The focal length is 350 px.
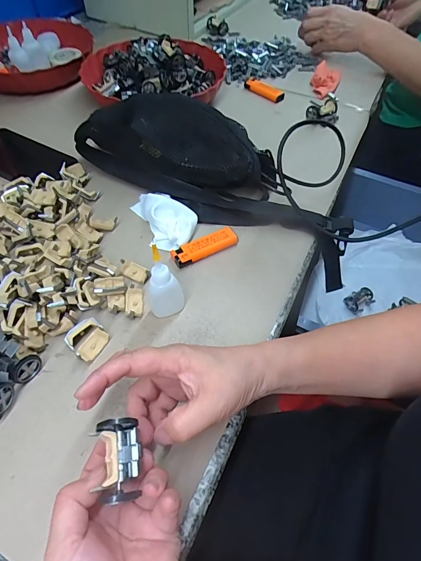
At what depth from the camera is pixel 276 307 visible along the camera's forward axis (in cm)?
36.8

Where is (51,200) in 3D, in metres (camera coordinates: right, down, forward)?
(-0.192, -0.096, 0.416)

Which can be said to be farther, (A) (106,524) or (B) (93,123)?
(B) (93,123)

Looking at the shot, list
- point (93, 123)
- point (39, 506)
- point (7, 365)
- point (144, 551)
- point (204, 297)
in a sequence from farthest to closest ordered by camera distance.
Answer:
point (93, 123) > point (204, 297) > point (7, 365) > point (39, 506) > point (144, 551)

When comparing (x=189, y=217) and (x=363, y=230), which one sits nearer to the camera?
(x=189, y=217)

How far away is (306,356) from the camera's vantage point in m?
0.289

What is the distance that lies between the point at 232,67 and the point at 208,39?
0.180m

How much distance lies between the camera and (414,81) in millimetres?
653

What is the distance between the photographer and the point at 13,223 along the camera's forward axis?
39.1 centimetres

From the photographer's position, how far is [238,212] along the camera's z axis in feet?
1.408

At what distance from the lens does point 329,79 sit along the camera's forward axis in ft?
2.186

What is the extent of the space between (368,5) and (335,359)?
35.16 inches

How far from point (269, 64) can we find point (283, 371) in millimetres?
677

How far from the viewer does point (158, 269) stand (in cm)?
31.7

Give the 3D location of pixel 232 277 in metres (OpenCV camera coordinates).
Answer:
(0.025, -0.004, 0.394)

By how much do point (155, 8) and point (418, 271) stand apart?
843 mm

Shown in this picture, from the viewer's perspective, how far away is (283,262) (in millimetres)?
409

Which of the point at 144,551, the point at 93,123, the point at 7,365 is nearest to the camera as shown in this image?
the point at 144,551

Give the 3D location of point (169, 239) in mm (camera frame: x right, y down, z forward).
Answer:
(-49, -49, 414)

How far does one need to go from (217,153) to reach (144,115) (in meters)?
0.106

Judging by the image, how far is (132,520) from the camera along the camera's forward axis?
0.234m

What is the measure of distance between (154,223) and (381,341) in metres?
0.281
